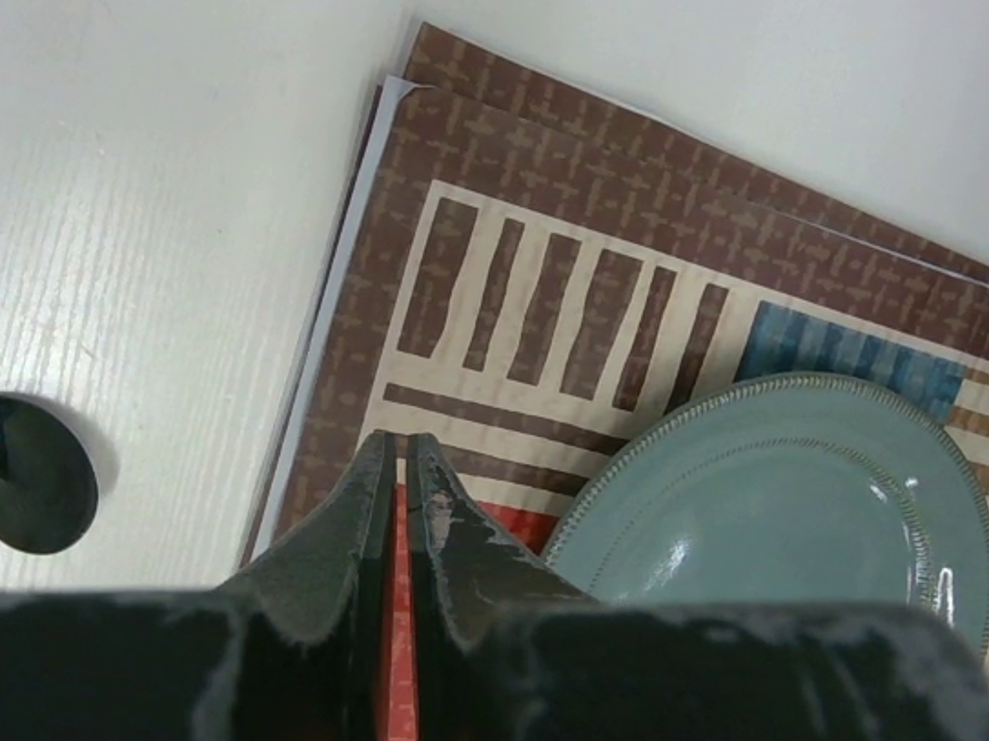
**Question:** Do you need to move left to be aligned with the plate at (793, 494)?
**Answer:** No.

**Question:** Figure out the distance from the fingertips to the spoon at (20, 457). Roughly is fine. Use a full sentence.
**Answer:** Measured at the fingertips, my distance to the spoon at (20, 457) is 15 centimetres.

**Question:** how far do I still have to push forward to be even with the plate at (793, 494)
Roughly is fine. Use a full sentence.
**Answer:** Depth-wise, along the approach, the plate at (793, 494) lies in front of the fingers by 7 centimetres.

